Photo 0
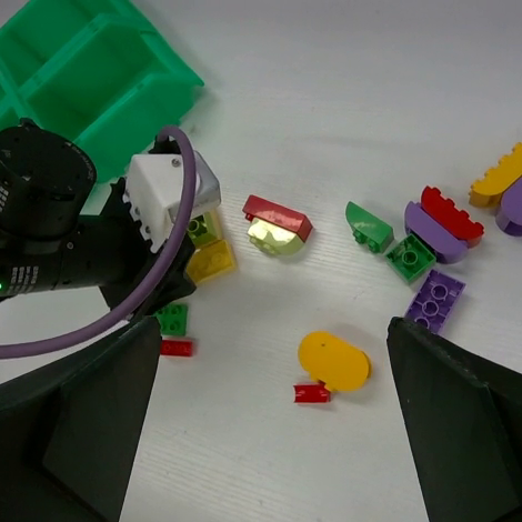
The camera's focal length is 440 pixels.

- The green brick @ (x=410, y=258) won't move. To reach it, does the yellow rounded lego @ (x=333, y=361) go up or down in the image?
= up
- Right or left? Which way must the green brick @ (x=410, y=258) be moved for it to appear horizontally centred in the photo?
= left
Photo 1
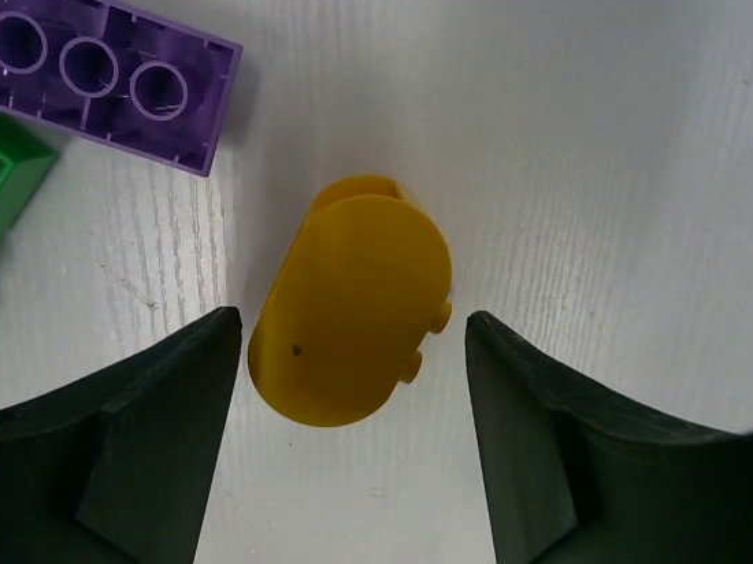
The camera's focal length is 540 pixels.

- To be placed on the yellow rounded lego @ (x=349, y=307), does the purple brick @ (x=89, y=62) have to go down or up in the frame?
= down
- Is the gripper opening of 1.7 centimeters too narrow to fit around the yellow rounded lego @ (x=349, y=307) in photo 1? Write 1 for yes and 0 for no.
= 1
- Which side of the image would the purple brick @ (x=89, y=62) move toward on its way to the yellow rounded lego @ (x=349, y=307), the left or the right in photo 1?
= right
